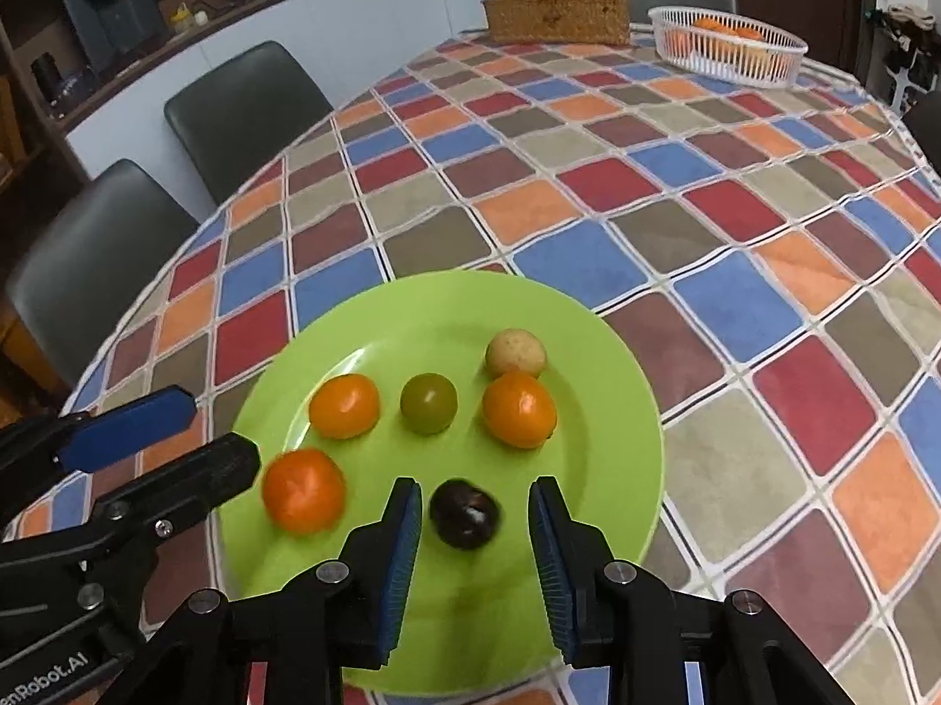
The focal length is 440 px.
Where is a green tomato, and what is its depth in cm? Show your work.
Position in the image: (431, 393)
Endpoints: (428, 373), (428, 434)
Size in the image = 434 - 373 = 61 px
Physical size ~ 2.9 cm
Depth = focal length * physical size / size in the image = 440 * 2.9 / 61 = 20.9 cm
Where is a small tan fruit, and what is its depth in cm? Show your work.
Position in the image: (513, 349)
Endpoints: (486, 352), (545, 353)
Size in the image = sqrt((545 - 486)**2 + (353 - 352)**2) = 59 px
Physical size ~ 2.8 cm
Depth = focal length * physical size / size in the image = 440 * 2.8 / 59 = 20.9 cm
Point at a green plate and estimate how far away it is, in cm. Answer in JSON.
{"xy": [474, 630], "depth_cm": 15.0}
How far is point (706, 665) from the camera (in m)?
0.06
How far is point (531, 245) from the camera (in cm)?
28.7
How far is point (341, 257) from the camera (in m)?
0.32
